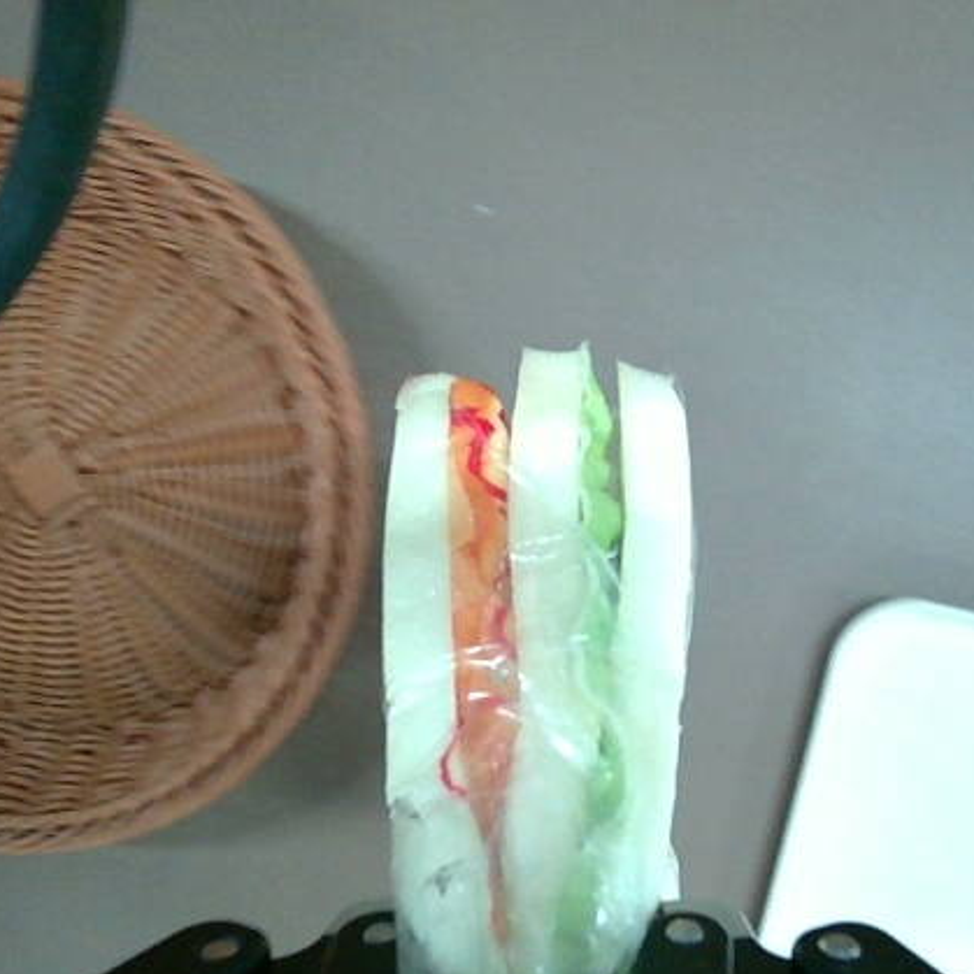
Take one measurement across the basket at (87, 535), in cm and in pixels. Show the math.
Physical size ≈ 27.1 cm
Edges: (124, 115), (124, 838)
Size in pixels = 838 - 115 = 723 px
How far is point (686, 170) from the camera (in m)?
0.376
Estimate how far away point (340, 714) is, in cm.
40.4
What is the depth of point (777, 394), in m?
0.387
